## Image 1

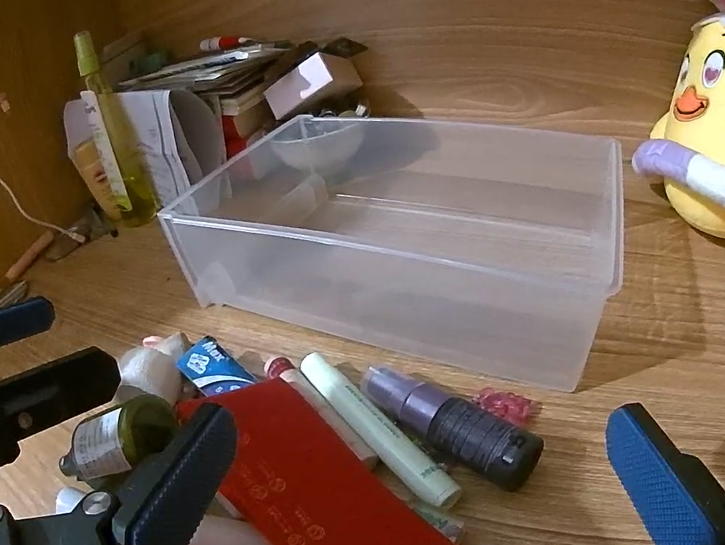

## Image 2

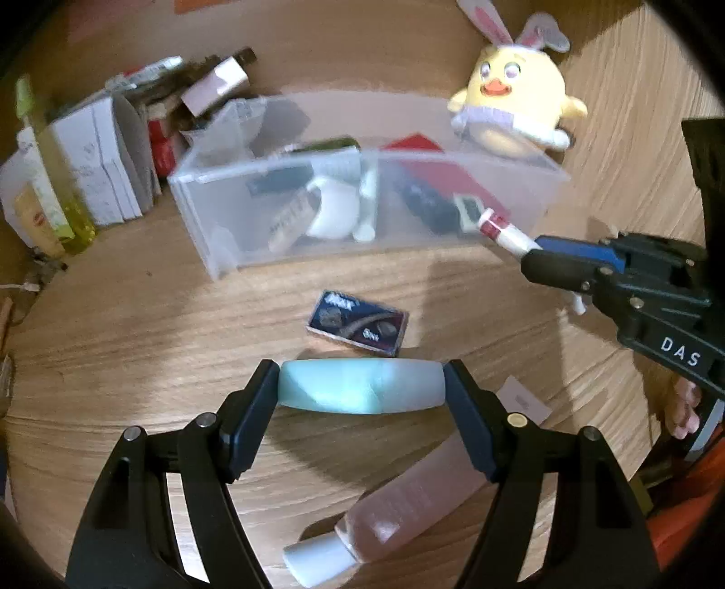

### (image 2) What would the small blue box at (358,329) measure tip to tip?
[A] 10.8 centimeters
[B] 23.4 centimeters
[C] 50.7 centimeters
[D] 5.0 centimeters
D

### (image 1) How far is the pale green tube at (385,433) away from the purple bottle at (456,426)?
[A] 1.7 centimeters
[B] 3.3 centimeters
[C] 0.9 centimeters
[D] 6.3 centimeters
B

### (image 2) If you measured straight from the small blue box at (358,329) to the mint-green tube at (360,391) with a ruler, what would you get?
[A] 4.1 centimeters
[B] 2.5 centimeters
A

